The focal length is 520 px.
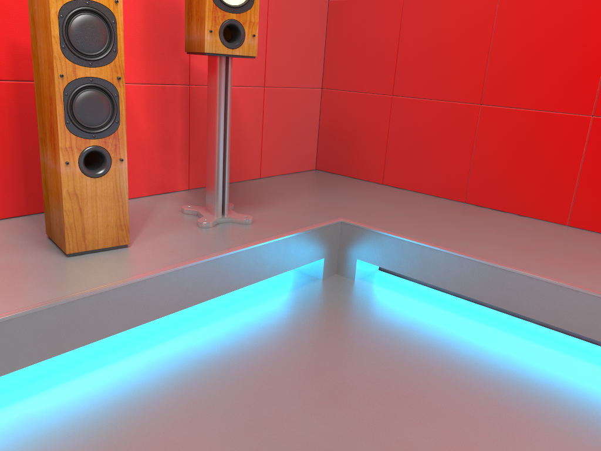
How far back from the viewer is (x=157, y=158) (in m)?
2.39

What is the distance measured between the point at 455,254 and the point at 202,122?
1.36 m

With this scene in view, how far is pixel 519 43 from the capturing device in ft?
7.86

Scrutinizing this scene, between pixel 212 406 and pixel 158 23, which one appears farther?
pixel 158 23

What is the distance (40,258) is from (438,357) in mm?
1293

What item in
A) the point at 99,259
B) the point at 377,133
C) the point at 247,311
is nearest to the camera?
the point at 99,259

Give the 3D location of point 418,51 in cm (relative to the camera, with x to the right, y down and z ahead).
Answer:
(62, -91, 272)

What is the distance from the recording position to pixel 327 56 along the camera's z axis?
3.10 meters

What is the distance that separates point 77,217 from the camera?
1.61m

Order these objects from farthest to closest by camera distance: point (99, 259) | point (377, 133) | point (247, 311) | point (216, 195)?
point (377, 133) → point (216, 195) → point (247, 311) → point (99, 259)

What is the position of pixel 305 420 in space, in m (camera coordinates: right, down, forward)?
(0.01, 0.50, 1.34)

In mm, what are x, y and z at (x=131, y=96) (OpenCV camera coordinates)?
(-721, -549, 2217)

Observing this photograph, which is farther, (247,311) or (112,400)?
(247,311)

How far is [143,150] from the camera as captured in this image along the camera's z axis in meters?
2.32

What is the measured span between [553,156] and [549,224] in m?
0.31

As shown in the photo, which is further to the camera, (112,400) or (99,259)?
(99,259)

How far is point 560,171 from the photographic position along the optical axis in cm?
238

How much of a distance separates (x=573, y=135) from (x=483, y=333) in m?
1.06

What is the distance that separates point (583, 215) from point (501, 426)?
4.45 ft

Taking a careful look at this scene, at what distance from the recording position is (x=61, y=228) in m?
1.63

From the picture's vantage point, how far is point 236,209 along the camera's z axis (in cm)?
229

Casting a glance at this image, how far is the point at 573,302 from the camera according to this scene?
1685 mm

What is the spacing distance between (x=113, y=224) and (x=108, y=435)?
0.69m
